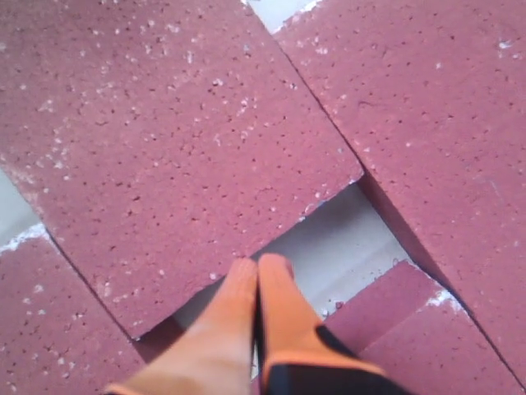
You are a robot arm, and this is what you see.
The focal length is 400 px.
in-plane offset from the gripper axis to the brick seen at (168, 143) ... 3.7 centimeters left / 2.9 centimeters up
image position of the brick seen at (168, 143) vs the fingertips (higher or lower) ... higher
